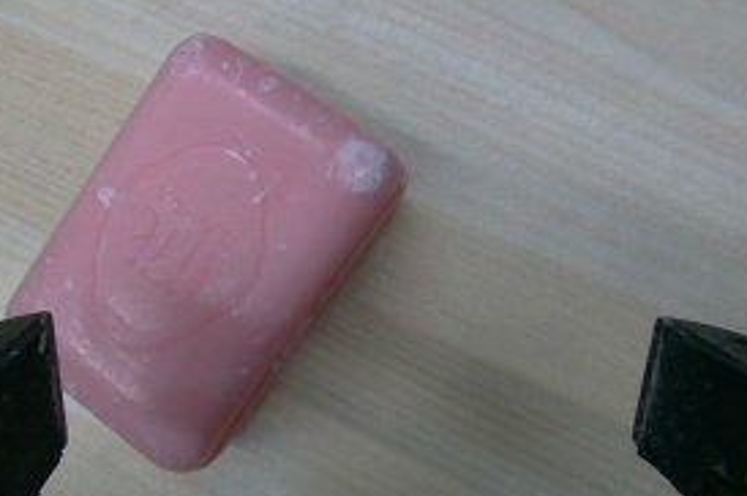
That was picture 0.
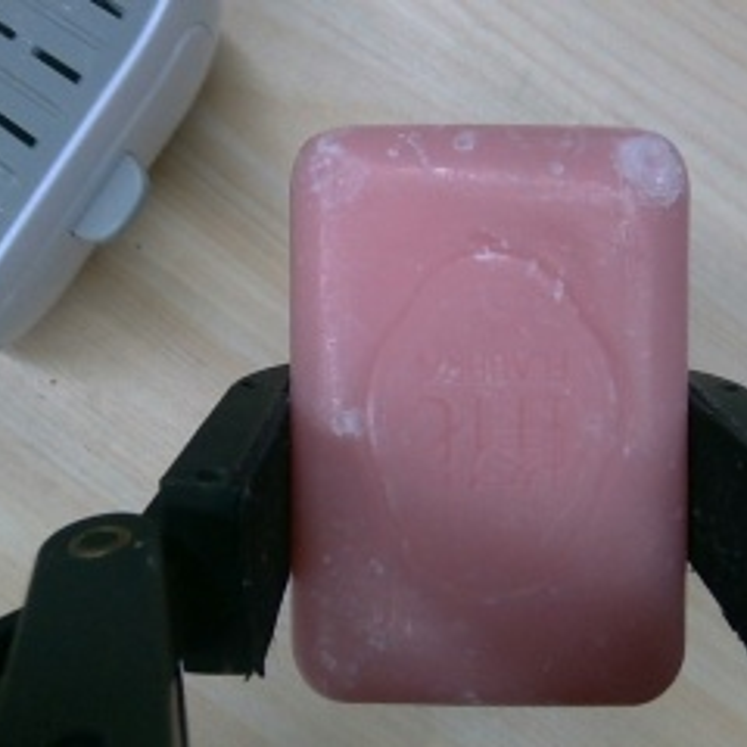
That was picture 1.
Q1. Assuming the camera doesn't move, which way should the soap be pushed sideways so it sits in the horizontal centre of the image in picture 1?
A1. Left

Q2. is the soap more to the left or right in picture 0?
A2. Left

